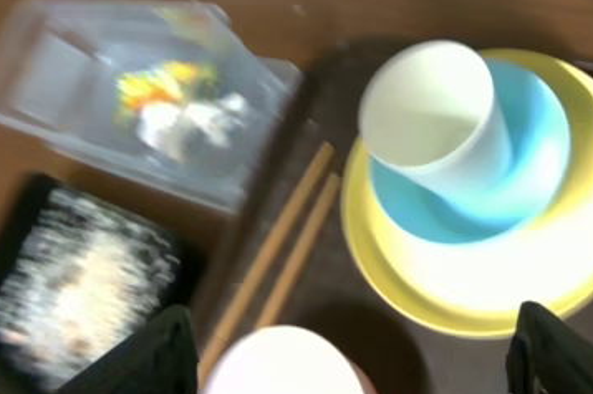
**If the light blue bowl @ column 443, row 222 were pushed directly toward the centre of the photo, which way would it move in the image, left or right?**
left

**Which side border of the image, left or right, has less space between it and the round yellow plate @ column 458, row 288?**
right

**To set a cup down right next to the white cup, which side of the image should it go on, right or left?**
right

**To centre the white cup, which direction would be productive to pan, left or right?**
right

